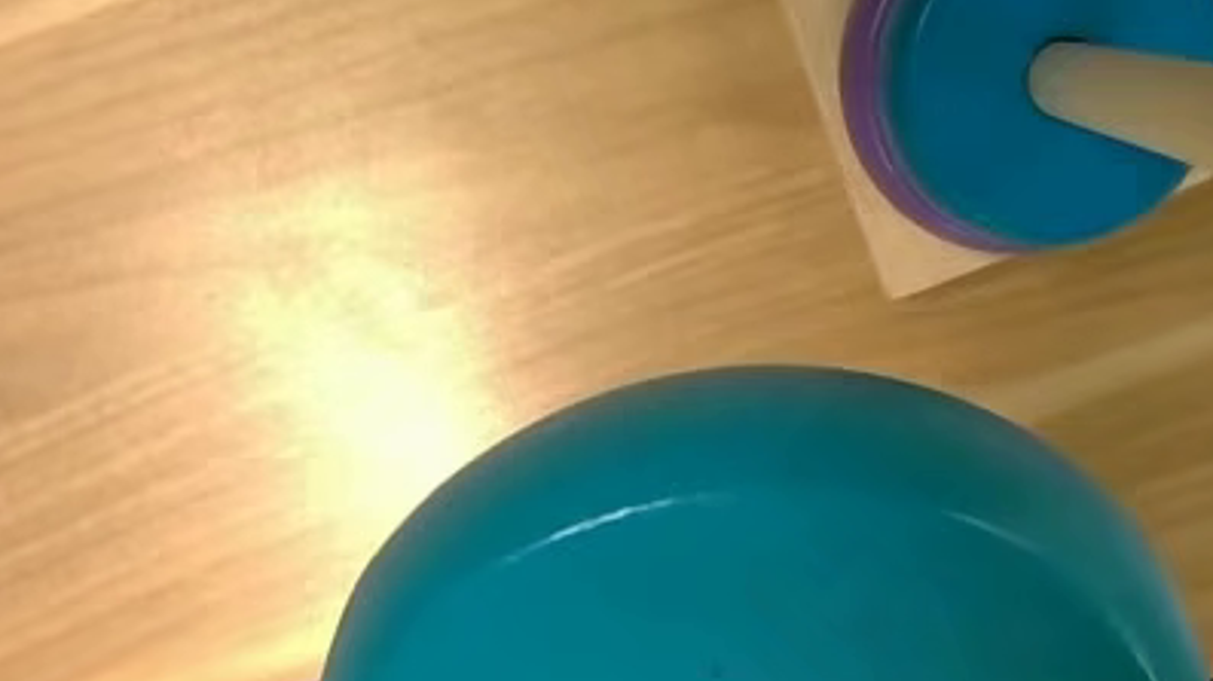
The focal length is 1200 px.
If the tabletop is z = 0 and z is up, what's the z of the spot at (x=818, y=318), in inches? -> around 0 inches
